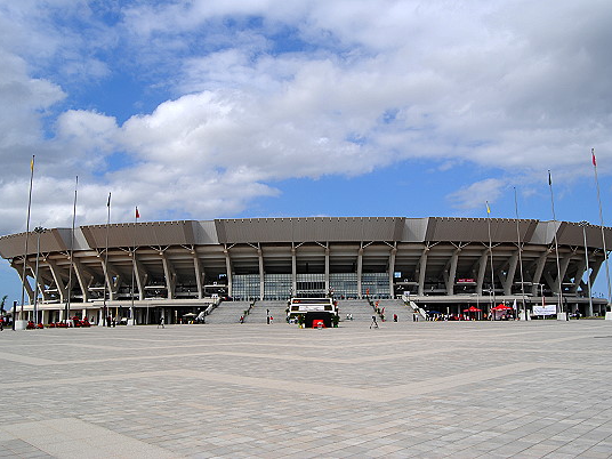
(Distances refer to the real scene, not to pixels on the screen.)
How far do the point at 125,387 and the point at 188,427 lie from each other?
424cm

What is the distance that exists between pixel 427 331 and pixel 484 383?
24.4 metres

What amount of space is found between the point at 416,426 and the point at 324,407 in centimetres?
179

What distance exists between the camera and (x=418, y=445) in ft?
18.5

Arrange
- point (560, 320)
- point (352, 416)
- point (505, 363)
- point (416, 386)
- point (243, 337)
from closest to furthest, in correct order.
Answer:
point (352, 416), point (416, 386), point (505, 363), point (243, 337), point (560, 320)

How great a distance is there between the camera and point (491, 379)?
10768 millimetres

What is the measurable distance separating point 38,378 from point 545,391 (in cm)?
1079

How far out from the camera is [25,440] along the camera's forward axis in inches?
236

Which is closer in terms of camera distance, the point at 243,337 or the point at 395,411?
the point at 395,411

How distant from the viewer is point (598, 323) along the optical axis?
45.8 m

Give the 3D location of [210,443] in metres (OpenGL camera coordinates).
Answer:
(-1.08, -2.43, -5.82)

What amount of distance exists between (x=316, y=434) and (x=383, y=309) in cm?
6449

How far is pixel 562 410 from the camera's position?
745 cm

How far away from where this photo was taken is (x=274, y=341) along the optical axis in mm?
24870

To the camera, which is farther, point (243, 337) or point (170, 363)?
point (243, 337)

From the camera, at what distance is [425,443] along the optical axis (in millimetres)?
5720

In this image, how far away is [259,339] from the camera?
89.4 ft

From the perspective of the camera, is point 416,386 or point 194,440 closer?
point 194,440

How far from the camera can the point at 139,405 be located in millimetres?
8218

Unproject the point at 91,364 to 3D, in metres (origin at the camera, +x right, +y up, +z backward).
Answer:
(-6.20, -3.93, -14.85)

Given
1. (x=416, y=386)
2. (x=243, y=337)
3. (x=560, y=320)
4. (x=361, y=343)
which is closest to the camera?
(x=416, y=386)

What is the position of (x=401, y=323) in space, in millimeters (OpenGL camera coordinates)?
(10307, -10244, -55828)

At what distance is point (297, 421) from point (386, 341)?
1718 cm
